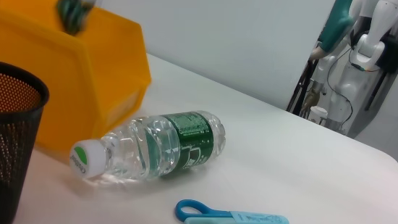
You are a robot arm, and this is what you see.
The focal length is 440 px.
(1) Before the grasp: does the bottle @ 153,146 fit within a 2.9 cm grip aperture? True or false?
Solution: False
(2) Give me the range from the camera to the bottle @ 153,146. Report lengths in cm. Just the number.
Solution: 41.7
(3) In this picture, how far from the camera is the yellow trash can @ 109,80? Report lengths in cm. Just the number.
Solution: 52.3
(4) So how far is the bottle @ 153,146 from the yellow trash can @ 109,80? Report lengths in cm. Just the number.
Solution: 13.6
